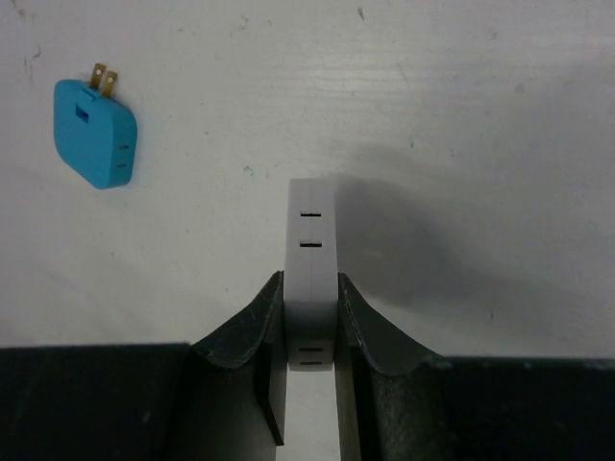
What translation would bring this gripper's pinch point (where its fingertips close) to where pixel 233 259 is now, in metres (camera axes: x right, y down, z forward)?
(-0.046, -0.005, 0.067)

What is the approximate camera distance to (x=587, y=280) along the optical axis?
0.128m

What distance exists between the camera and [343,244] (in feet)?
0.575

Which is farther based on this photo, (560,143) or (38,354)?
(560,143)

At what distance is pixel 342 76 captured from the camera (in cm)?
15.4

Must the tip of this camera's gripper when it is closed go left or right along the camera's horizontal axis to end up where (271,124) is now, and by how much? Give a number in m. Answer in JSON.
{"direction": "left", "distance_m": 0.019}

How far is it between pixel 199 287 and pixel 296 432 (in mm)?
107

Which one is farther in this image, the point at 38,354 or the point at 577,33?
the point at 577,33

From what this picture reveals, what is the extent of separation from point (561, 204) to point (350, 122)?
8.4 cm

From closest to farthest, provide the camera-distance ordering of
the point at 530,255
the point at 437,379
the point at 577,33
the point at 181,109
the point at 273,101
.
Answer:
the point at 437,379 < the point at 577,33 < the point at 530,255 < the point at 273,101 < the point at 181,109

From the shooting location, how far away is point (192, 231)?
0.228 m

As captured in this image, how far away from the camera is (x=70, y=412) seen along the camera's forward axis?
0.102ft

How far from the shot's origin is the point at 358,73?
0.150m

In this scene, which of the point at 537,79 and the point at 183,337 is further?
the point at 183,337

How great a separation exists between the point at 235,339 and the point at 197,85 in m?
0.158

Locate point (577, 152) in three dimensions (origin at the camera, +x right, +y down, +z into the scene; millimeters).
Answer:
(84, -27, 120)

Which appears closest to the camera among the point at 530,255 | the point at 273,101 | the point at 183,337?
the point at 530,255

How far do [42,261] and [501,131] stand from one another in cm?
39.8

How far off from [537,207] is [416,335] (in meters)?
0.073

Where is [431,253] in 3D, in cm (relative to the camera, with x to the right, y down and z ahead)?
(4.8, 0.7, 15.4)

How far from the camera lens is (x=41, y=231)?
0.339 meters

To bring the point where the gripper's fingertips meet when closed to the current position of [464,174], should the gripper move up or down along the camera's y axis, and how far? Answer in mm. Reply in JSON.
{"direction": "up", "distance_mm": 41}

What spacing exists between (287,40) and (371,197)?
7.7cm

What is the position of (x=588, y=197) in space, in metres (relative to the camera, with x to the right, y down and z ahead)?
(0.089, -0.013, 0.122)

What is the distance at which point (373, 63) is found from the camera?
5.77 inches

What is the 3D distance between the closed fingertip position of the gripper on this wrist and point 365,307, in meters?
0.047

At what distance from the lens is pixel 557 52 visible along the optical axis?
0.381 ft
